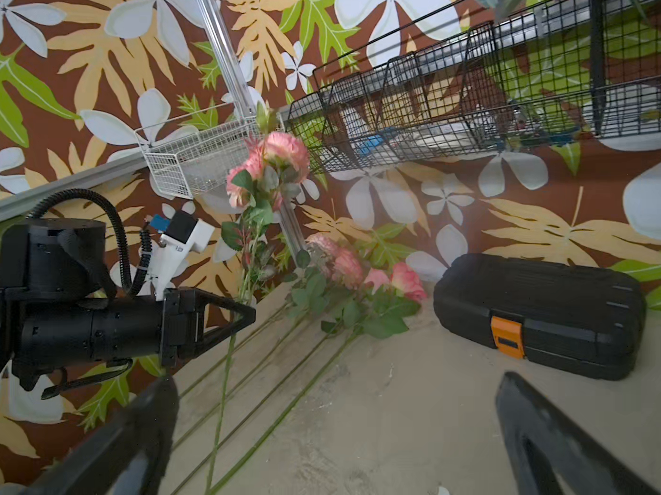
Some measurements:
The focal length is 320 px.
Identify the one closer to the camera: the black case or the thin green stem located at column 287, row 410.
=> The black case
Edge to edge, how wide is the black case (mm)?
=> 139 mm
I'm wondering how far the thin green stem located at column 287, row 410 is from the pink rose located at column 405, row 280. [mm]
=> 288 mm
